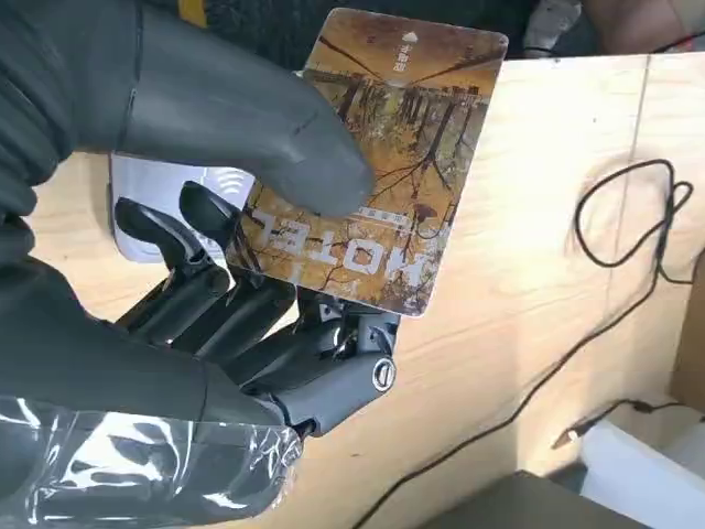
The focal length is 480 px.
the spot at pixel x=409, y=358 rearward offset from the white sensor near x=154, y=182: 15.4 cm
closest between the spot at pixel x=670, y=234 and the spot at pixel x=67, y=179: the spot at pixel x=67, y=179
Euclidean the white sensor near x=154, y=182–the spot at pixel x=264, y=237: 12.0 cm
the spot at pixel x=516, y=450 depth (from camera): 51.1 cm
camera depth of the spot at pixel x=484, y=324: 41.1 cm
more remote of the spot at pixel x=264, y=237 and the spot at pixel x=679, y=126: the spot at pixel x=679, y=126
